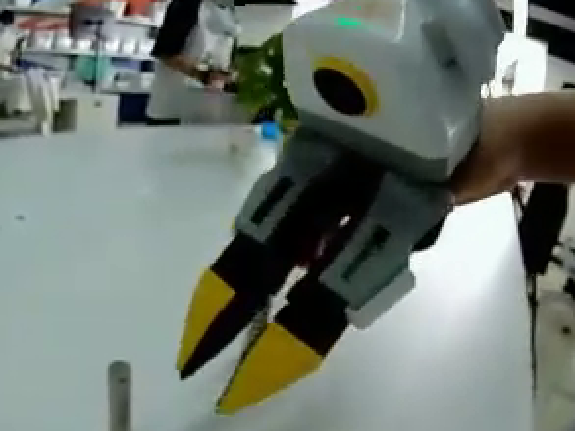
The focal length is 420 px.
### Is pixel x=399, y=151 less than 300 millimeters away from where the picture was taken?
yes

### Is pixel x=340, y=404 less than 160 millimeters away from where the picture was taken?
no

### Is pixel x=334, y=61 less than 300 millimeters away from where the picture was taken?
yes

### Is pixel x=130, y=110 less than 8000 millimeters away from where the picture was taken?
yes

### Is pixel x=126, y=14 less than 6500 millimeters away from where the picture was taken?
yes

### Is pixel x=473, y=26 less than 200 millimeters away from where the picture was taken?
yes

